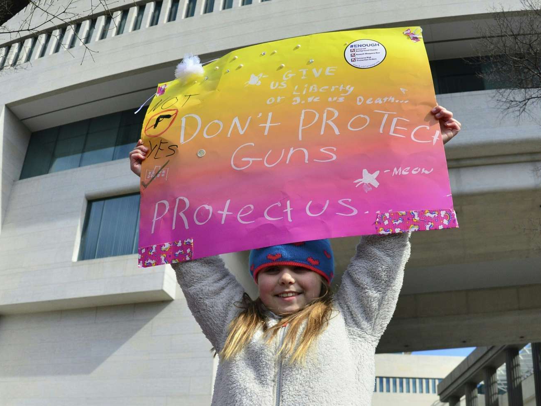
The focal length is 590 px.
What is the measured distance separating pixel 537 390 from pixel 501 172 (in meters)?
18.2

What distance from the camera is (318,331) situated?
92.6 inches

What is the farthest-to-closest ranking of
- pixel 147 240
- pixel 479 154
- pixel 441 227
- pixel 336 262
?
pixel 336 262 > pixel 479 154 > pixel 147 240 > pixel 441 227

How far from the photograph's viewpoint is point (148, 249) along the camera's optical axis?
9.38 ft

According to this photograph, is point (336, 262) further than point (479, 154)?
Yes

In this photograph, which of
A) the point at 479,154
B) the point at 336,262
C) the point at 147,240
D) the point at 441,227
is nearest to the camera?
the point at 441,227

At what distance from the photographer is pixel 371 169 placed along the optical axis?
105 inches

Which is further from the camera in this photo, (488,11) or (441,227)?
(488,11)

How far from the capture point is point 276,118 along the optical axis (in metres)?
3.02

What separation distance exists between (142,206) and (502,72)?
695 centimetres

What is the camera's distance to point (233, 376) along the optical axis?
232 cm

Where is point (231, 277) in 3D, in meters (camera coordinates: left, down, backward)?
(0.18, 0.35, -2.80)

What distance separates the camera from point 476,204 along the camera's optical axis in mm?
12190

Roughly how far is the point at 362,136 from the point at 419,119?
281 mm

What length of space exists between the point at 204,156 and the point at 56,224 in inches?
443

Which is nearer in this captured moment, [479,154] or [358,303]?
[358,303]

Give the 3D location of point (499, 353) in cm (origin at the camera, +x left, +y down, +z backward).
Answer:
(-1148, 754, -2932)

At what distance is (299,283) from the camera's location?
8.33ft

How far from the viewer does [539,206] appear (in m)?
12.4

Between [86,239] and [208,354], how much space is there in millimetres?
4266

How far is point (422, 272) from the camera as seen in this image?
16.9 meters

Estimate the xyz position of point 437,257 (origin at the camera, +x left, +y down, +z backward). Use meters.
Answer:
(-4.34, 1.41, -15.23)

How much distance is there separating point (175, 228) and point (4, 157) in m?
13.2
